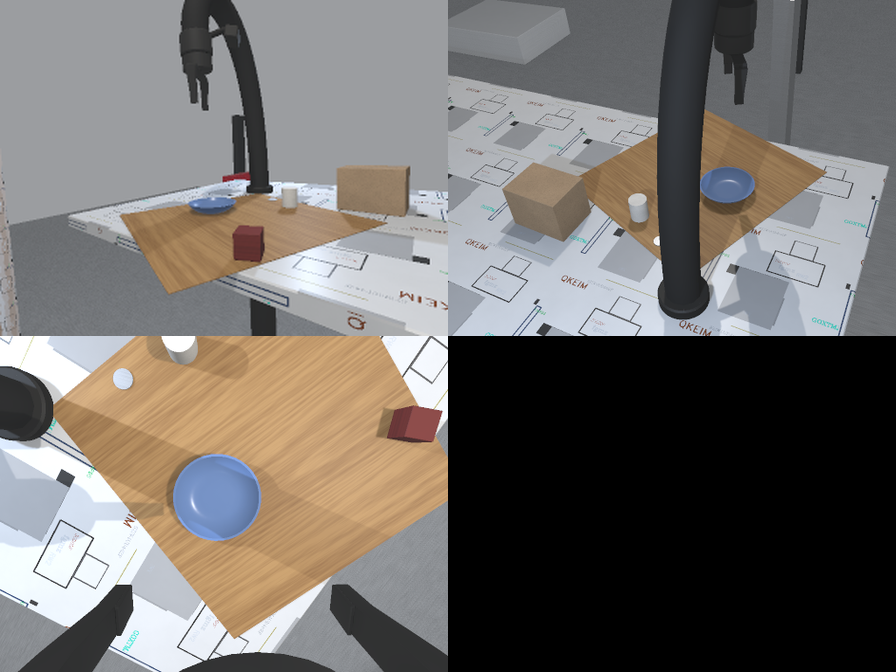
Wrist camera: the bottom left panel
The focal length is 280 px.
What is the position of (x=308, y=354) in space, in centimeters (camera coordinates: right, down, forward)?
(10.7, -19.2, 36.5)

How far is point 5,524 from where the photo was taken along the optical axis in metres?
0.395

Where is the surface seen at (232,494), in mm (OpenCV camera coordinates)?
(12, -13, 392)

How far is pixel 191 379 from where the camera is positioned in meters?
0.366

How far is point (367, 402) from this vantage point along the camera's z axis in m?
0.378

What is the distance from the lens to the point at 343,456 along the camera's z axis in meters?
0.390

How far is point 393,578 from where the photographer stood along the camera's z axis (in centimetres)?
139.0

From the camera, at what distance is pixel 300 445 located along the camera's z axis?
1.266ft

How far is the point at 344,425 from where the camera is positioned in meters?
0.383

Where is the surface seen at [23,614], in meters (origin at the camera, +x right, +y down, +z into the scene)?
(-0.999, 0.551, 1.371)

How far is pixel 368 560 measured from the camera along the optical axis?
4.492 feet

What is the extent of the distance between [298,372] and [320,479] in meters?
0.145

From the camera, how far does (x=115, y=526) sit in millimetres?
400
